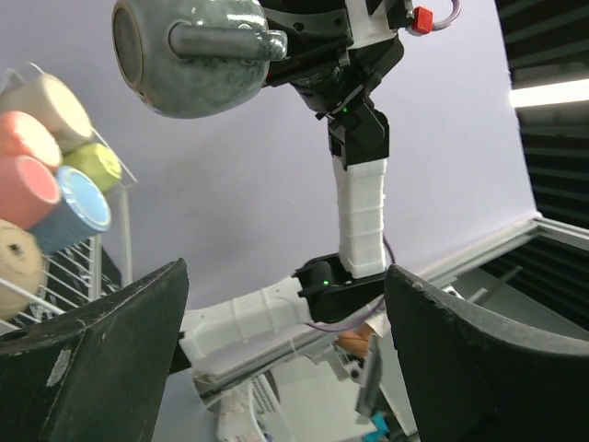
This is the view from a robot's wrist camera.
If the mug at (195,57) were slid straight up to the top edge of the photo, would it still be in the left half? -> yes
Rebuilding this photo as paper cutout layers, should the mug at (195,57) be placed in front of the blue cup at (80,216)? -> yes
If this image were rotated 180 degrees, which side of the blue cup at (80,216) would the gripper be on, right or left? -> left
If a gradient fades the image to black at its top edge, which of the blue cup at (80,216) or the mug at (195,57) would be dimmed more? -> the mug
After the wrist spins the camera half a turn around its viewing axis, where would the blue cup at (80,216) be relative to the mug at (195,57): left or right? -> right
